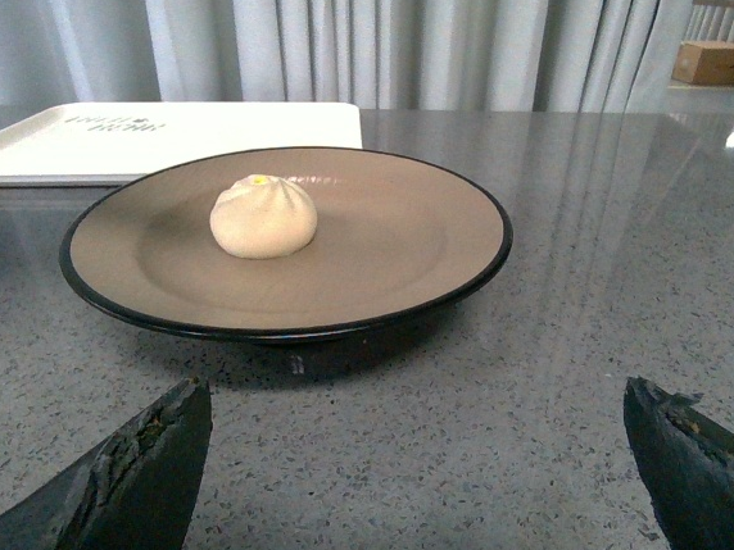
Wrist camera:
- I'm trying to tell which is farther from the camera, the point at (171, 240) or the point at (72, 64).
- I think the point at (72, 64).
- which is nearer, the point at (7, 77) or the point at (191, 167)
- The point at (191, 167) is closer.
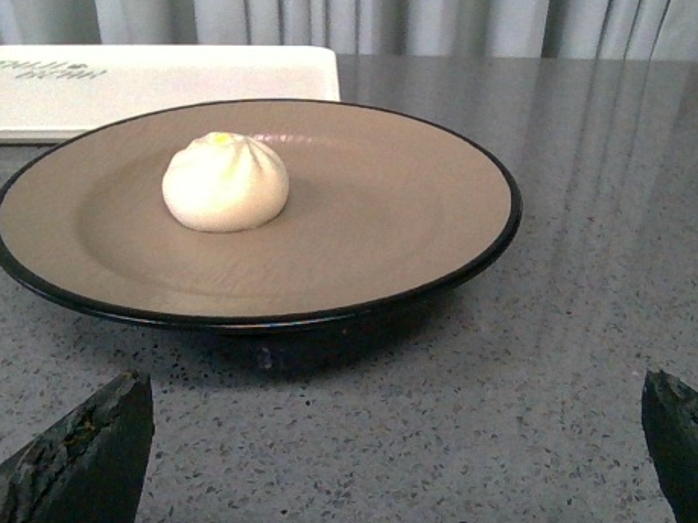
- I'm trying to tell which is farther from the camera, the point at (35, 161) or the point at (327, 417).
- I think the point at (35, 161).
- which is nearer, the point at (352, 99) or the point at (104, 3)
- The point at (352, 99) is closer.
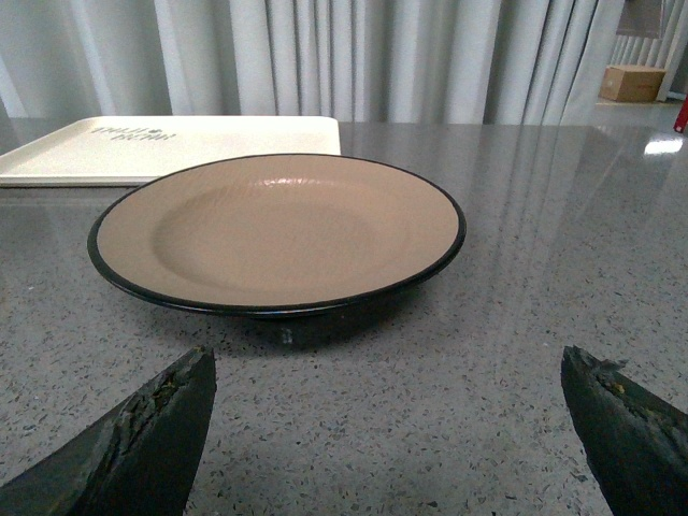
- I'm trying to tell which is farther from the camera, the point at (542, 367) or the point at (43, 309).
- I think the point at (43, 309).
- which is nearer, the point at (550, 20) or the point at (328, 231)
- The point at (328, 231) is closer.
